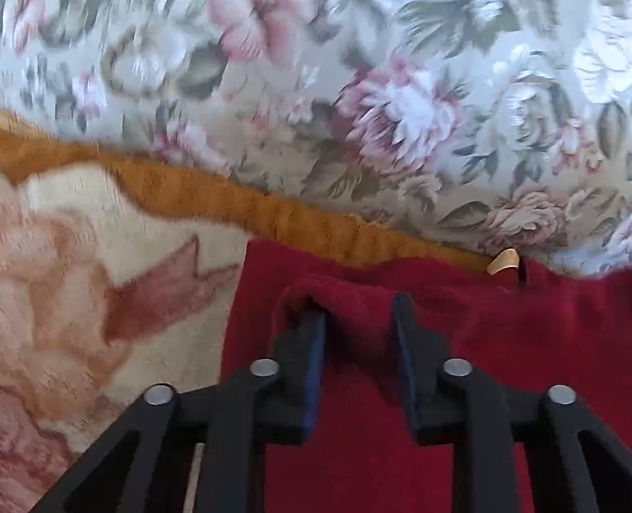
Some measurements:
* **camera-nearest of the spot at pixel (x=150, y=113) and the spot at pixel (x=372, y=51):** spot at pixel (x=372, y=51)
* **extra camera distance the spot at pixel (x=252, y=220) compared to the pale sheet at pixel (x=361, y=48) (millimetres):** 61
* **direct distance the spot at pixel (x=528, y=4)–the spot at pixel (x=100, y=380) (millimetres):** 354
